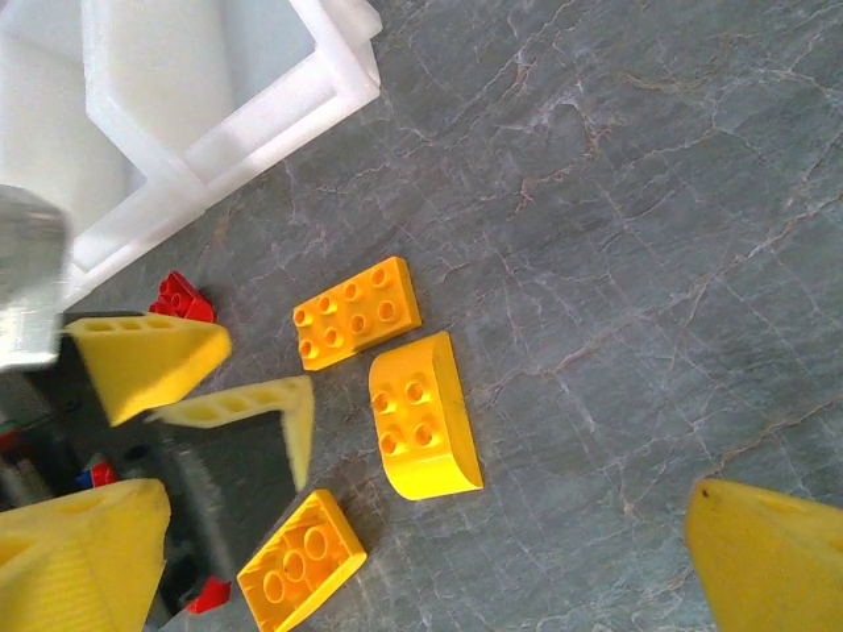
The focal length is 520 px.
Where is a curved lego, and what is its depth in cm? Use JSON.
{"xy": [422, 414], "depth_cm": 19.4}
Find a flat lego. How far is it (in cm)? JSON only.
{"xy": [356, 311], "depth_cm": 23.0}
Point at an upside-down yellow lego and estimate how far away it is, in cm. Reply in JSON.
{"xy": [300, 560], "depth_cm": 21.8}
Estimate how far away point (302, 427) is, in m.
0.181
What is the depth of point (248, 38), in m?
0.314
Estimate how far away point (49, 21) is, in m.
0.333
